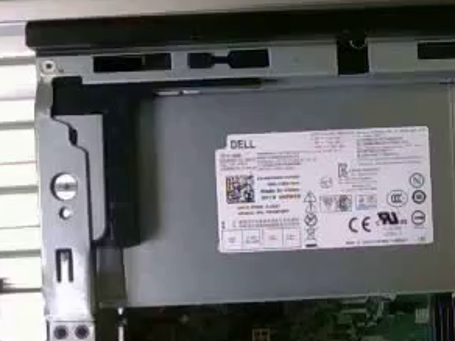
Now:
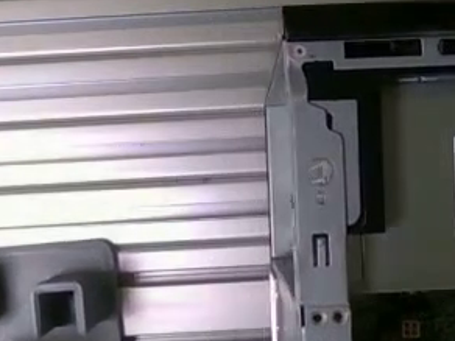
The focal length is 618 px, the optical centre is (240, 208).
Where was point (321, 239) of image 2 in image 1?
[65, 253]
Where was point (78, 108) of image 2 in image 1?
out of view
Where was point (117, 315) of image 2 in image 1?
out of view
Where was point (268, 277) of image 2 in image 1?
hidden
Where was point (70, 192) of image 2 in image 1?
out of view
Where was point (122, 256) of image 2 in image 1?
out of view
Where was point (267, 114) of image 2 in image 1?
hidden
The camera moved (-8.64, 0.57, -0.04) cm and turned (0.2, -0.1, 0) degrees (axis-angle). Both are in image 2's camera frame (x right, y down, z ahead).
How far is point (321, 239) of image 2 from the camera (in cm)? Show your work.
Same point in image 1: (65, 253)
Lens distortion: small
Corrected for the turn = (65, 253) rotated by (-0.2, 0.1, 0) degrees = (66, 255)
Parallax in x = 66 − 321 = -255 px
Pixels from centre = 66 − 240 = -174 px
Depth = (focal length × move right − pixels from centre × move ahead) ÷ parallax = (618 × (-8.64) − (-174) × (-0.04)) ÷ (-255) = (-5339.52 − 6.96) ÷ (-255) = -5346.48 ÷ (-255) = 21.0 cm
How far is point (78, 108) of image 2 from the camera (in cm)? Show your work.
Same point in image 1: out of view, so can't triangulate
Estimated depth ≈ 37.7 cm
